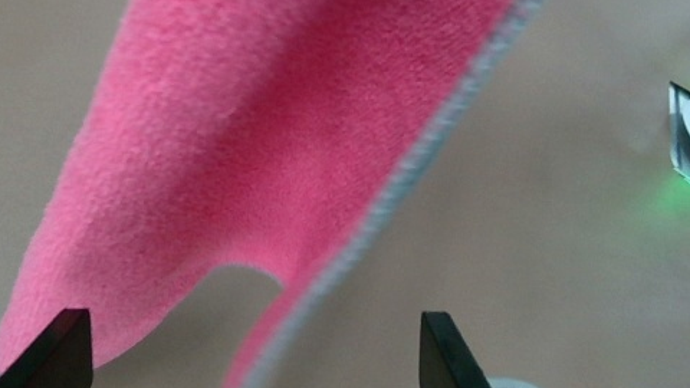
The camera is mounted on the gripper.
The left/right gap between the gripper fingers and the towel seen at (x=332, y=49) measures 2 cm to the right.
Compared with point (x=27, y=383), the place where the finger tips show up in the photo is higher.
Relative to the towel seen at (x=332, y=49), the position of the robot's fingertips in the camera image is lower.
